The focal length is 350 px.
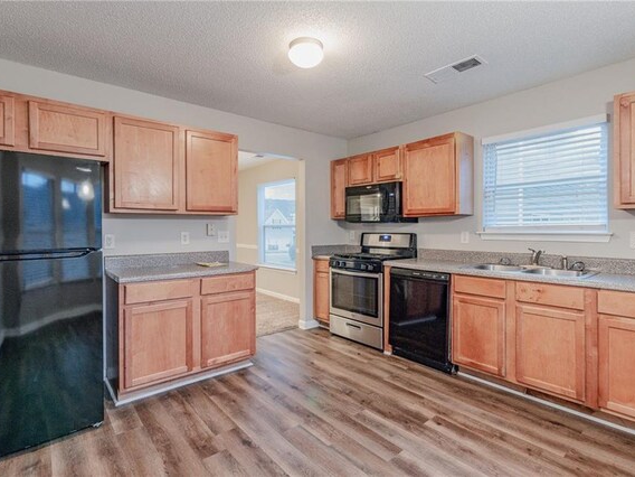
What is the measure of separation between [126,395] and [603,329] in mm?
3306

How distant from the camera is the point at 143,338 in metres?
2.58

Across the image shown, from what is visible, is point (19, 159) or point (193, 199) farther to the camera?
point (193, 199)

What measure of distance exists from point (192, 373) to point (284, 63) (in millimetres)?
2535

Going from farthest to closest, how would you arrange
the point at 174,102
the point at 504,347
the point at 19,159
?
1. the point at 174,102
2. the point at 504,347
3. the point at 19,159

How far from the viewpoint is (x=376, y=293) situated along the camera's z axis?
12.0 ft

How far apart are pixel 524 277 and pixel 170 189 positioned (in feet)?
9.49

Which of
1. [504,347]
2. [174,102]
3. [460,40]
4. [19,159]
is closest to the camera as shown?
[19,159]

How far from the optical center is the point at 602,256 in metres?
2.77

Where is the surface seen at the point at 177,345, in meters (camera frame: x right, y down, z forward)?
(-1.11, 0.84, 2.74)

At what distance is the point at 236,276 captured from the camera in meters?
3.07

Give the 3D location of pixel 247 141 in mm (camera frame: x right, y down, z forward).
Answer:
(-776, -1069, 3856)

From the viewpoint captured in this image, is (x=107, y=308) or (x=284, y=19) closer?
(x=284, y=19)

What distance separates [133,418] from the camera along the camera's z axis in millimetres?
2360

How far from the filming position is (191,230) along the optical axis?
3.44m

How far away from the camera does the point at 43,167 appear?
1979 mm

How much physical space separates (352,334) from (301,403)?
4.74 ft

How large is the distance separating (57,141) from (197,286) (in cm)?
142

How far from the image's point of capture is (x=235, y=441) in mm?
2116

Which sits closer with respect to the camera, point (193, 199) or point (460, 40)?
point (460, 40)

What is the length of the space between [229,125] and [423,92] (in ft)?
6.44

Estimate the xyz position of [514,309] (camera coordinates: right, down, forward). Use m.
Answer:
(1.49, 0.54, 2.68)

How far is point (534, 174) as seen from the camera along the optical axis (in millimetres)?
3195
